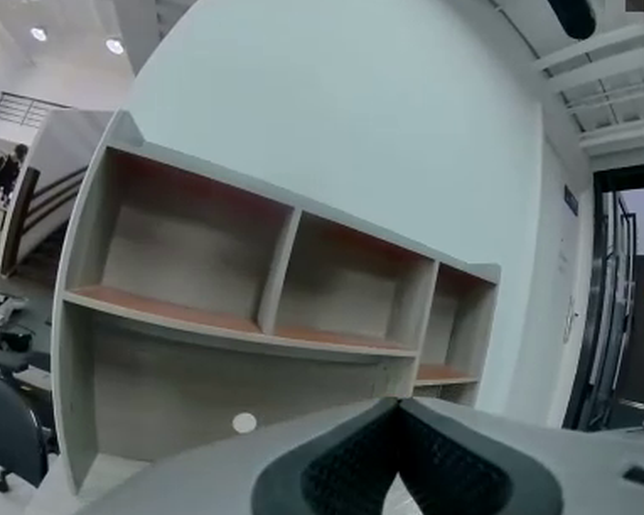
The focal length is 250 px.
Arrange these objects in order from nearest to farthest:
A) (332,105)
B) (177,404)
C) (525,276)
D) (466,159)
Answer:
(177,404), (332,105), (466,159), (525,276)

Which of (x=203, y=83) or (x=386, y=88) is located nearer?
(x=203, y=83)

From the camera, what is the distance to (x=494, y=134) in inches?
31.59

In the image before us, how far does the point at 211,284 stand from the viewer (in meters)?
0.491

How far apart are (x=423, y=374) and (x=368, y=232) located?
374mm

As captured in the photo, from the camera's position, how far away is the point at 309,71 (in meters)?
0.557

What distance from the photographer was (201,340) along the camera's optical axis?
0.473 metres

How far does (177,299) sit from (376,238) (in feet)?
1.277

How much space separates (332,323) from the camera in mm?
564

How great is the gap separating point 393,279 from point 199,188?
46.2 cm

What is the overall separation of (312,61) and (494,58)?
96.0 centimetres

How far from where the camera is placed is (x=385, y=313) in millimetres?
609

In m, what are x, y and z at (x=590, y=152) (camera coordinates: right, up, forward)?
(2.143, 0.976, 1.291)

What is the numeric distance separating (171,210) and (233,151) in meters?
0.161

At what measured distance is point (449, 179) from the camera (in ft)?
2.302

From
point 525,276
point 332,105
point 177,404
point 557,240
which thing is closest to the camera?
point 177,404

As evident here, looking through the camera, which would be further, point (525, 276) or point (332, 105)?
point (525, 276)

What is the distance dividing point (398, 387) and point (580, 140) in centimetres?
238.7

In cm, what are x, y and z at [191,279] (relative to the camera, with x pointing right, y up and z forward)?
(-24.6, -3.7, 47.8)

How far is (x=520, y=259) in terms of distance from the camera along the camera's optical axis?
2.774ft

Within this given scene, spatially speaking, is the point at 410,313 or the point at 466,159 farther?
the point at 466,159

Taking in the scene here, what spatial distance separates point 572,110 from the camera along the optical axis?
118.6 centimetres

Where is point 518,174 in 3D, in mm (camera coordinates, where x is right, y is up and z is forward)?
(815, 384, 856)
